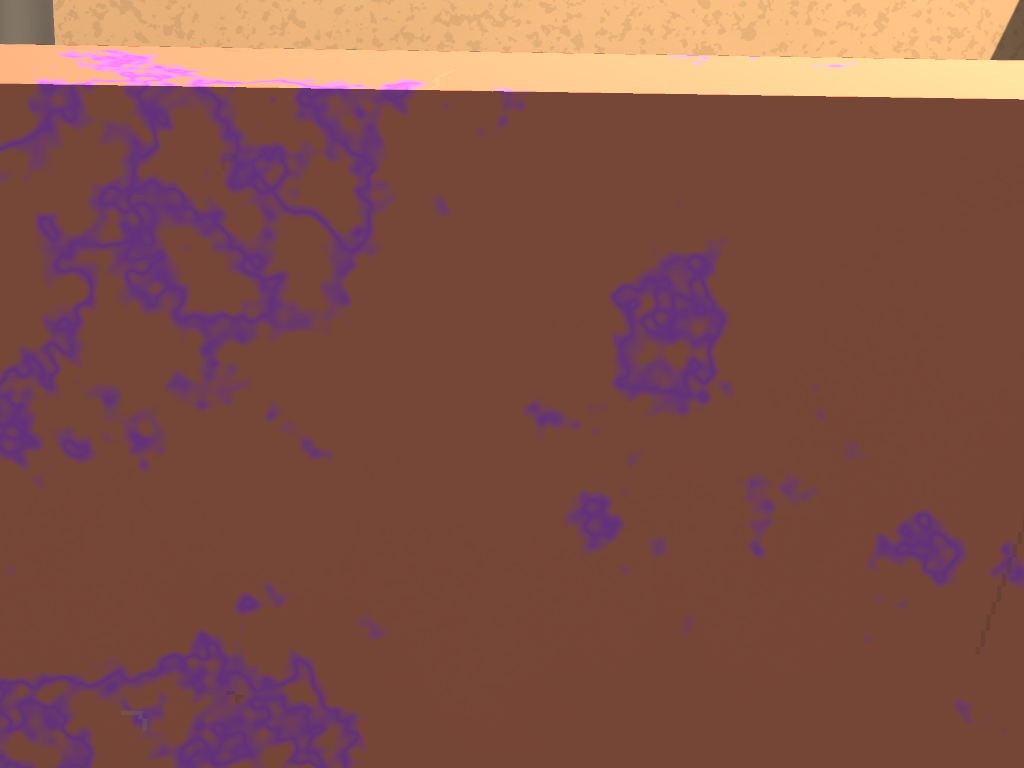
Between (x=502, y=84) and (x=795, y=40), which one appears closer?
(x=502, y=84)

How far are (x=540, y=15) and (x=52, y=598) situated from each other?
90.6cm

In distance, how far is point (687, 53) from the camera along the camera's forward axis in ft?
4.348

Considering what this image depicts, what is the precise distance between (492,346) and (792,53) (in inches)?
35.82

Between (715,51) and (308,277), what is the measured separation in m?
0.912

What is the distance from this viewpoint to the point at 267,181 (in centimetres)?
41.9

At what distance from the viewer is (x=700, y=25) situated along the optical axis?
1322mm

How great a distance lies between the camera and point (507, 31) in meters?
1.325

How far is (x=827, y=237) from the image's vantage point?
424 millimetres

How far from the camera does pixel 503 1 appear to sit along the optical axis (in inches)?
52.05

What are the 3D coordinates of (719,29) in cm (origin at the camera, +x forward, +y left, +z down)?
(132.3, -7.0, -11.9)

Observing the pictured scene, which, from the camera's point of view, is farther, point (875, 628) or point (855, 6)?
point (855, 6)

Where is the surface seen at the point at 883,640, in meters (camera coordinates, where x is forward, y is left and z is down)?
(0.438, -0.041, 0.028)

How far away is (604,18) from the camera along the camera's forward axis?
4.340ft

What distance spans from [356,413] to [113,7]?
0.917 meters

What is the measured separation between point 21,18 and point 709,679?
0.277m

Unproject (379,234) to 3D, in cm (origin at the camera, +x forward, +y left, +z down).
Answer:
(42.1, 1.4, -1.6)

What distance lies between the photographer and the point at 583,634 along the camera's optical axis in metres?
0.436

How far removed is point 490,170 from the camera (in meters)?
0.420

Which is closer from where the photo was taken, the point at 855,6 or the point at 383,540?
the point at 383,540

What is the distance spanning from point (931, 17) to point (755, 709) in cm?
90.1
